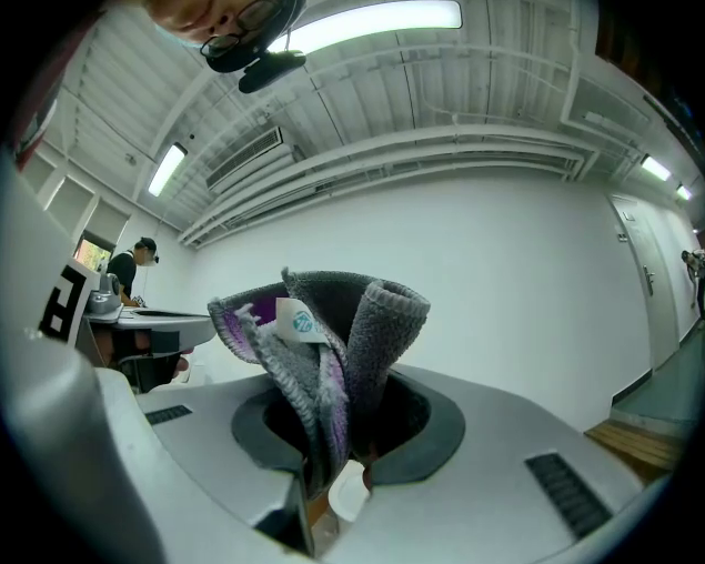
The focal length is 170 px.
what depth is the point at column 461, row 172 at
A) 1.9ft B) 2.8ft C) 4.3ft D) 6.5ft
C) 4.3ft
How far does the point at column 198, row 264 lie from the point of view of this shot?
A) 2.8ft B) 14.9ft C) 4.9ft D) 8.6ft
D) 8.6ft
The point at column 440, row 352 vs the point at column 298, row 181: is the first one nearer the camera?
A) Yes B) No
A) Yes
